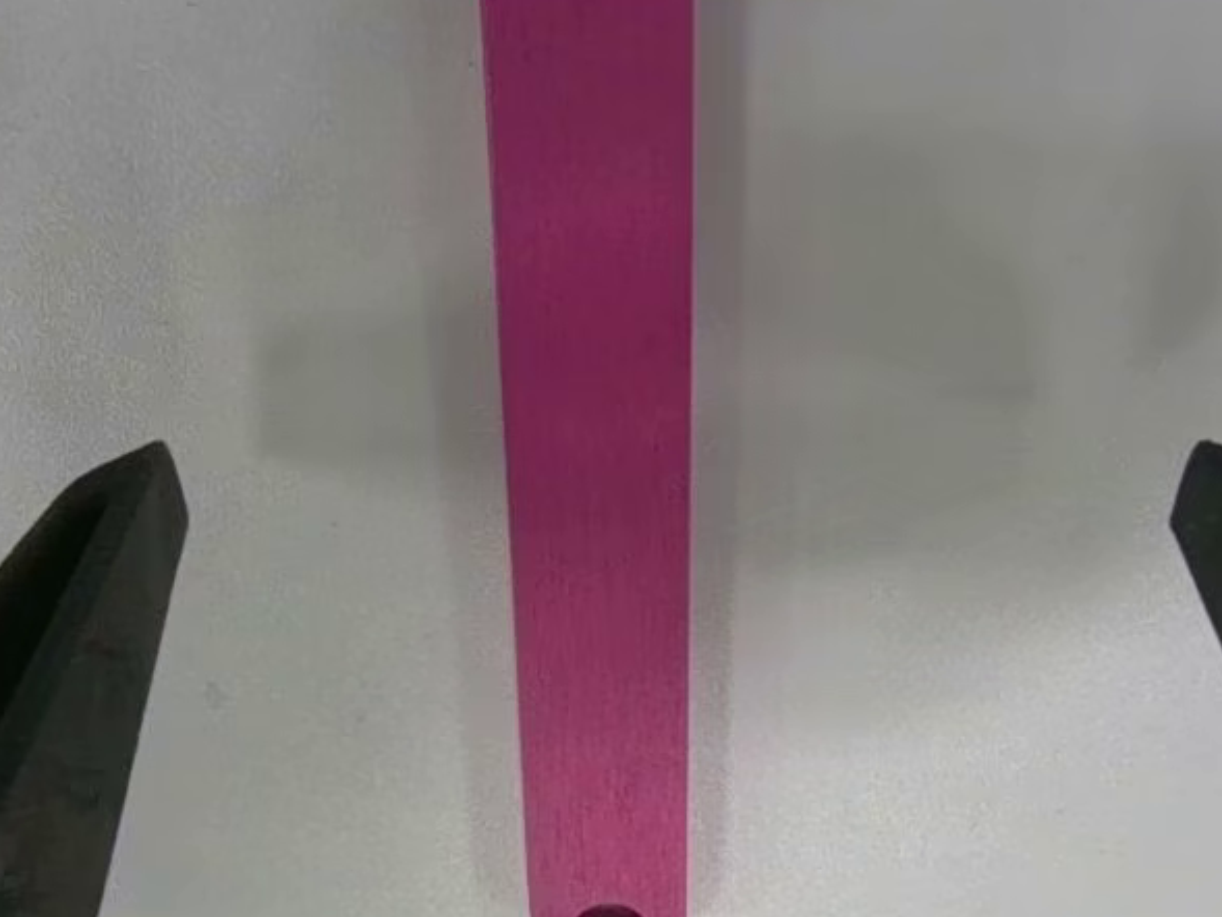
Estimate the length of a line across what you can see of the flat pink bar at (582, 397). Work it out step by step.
Physical span ≈ 1.8 cm
Endpoints: (503, 397), (693, 397)
Span in the image = 693 − 503 = 190 px
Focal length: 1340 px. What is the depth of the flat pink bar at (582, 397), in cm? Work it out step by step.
Distance = focal length × physical span ÷ span in the image = 1340 × 1.8 ÷ 190 = 12.7 cm
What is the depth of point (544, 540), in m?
0.135
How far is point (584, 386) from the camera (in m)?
0.128
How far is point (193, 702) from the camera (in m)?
0.149
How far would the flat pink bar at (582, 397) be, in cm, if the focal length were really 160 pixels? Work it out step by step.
Distance = focal length × physical span ÷ span in the image = 160 × 1.8 ÷ 190 = 1.5 cm
